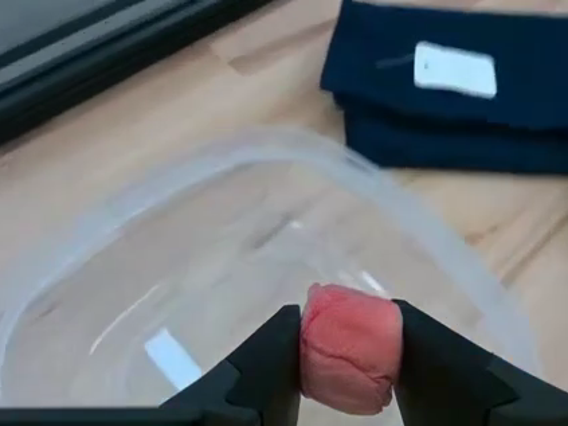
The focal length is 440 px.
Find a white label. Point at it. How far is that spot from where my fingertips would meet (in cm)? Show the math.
Where the fingertips would meet: pixel (342, 322), depth ≈ 11.0 cm
White label: pixel (451, 69), depth ≈ 26.7 cm
Forward = object depth - fingertip depth = 26.7 - 11.0 = 15.7 cm
Right of the fingertips ≈ 8.2 cm
Down from the fingertips ≈ -12.8 cm
Total distance = sqrt(forward^2 + right^2 + down^2) = sqrt(15.7^2 + 8.2^2 + (-12.8)^2) = 21.9 cm
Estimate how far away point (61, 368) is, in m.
0.188
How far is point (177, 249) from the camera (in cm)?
21.3
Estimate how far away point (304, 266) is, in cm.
21.0
